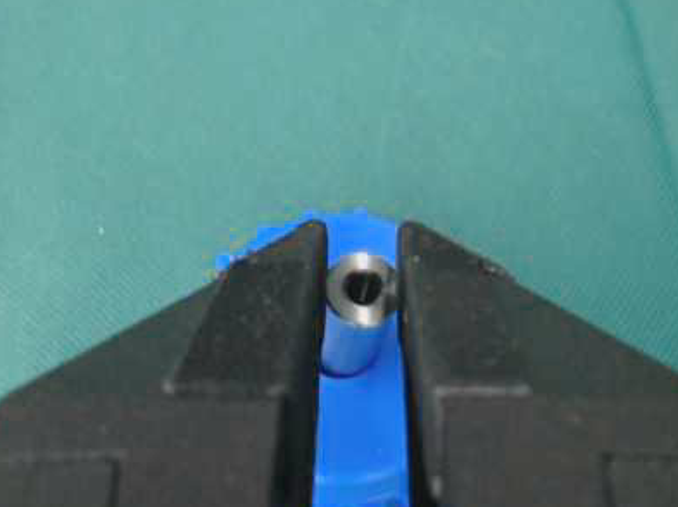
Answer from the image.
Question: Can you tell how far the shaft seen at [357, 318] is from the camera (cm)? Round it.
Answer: 14 cm

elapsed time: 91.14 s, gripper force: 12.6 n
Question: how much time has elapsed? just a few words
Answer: 91.14 s

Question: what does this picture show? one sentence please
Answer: a close-up from a gripper's camera, with two dark jaws on either side of a small shiny metal cylinder with a hole in its end, above a bright blue piece on a green surface.

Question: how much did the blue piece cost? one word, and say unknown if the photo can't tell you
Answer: unknown

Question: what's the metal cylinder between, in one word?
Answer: jaws

